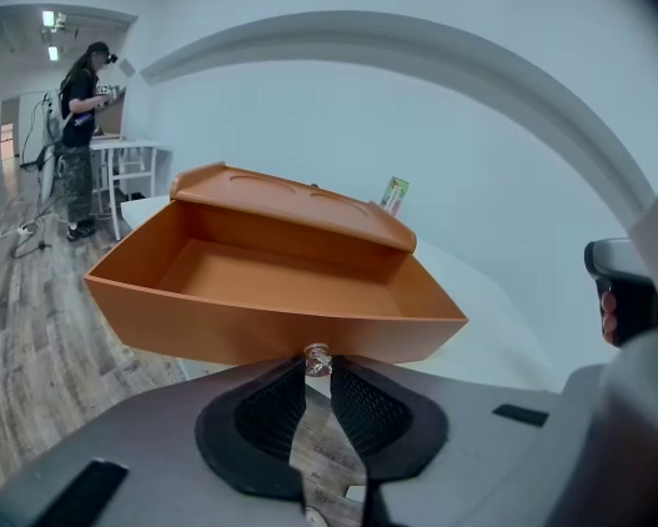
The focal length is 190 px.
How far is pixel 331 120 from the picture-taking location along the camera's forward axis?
704 mm

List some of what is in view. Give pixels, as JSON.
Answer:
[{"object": "small clear knob", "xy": [317, 359]}, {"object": "person", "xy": [83, 131]}]

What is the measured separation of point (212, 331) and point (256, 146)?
1.09m

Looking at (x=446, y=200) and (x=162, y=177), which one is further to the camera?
(x=162, y=177)

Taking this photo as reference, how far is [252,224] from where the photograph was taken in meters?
0.18

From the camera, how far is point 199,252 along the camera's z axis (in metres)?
0.15

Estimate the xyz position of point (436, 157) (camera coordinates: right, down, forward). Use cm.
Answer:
(41.0, -39.9, 61.3)

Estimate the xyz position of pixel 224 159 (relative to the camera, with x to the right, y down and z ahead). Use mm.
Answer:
(-648, -658, 992)

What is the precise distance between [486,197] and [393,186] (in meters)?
0.42

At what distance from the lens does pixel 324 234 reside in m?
0.20

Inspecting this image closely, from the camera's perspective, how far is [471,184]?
59.4 cm

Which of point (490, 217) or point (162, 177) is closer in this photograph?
point (490, 217)

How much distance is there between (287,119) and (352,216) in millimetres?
897

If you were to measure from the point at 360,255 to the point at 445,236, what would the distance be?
655 mm

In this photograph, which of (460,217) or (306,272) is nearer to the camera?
(306,272)

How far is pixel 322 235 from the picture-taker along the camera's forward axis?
19.9 centimetres

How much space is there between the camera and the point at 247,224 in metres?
0.18

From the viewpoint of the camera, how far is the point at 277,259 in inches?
7.23
